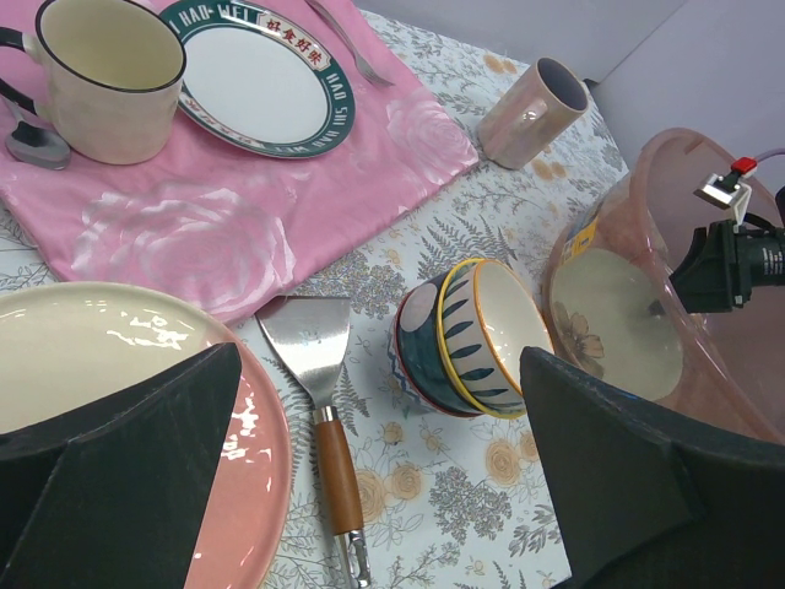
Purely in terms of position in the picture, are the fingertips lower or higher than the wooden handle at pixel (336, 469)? Higher
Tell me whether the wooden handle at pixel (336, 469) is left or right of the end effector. Left
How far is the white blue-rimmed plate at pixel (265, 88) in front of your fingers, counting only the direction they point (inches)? 15.1 inches
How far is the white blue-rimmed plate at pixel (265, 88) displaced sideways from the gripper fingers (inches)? 4.7 inches left
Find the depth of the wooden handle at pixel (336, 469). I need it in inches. 13.4 inches
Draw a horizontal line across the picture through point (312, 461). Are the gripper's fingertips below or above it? Above
